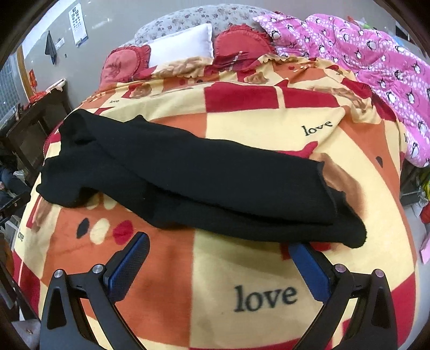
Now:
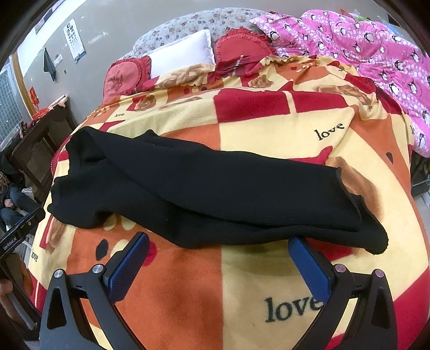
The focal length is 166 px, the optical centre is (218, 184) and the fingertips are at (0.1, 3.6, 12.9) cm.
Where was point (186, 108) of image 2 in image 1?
[177, 96]
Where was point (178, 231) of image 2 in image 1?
[155, 212]
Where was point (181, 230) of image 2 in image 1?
[159, 211]
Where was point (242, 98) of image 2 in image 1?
[232, 90]
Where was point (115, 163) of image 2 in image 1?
[103, 145]
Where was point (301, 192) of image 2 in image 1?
[278, 180]
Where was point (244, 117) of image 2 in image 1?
[233, 108]
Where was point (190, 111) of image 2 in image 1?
[180, 100]
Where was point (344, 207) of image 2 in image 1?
[322, 200]
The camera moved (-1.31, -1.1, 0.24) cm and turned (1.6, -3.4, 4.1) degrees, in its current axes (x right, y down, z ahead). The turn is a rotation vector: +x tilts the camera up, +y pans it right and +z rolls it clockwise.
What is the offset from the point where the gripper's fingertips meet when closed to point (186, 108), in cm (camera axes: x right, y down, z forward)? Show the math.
In image 1: (177, 96)
Lens distortion: too large to triangulate
Estimated depth ≈ 26.6 cm
Right of the camera ≈ -5.5 cm
Down from the camera ≈ -13.4 cm
Offset = (right, down, depth) - fingertips = (-5.5, -13.4, 26.6) - (0.1, 3.6, 12.9) = (-5.6, -17.0, 13.7) cm
Between the fingers? no
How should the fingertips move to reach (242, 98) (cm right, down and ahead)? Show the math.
In image 1: (232, 90)
Lens distortion: too large to triangulate
Estimated depth ≈ 25.3 cm
Right of the camera ≈ 4.2 cm
Down from the camera ≈ -14.8 cm
Offset = (right, down, depth) - fingertips = (4.2, -14.8, 25.3) - (0.1, 3.6, 12.9) = (4.1, -18.4, 12.4) cm
Between the fingers? no
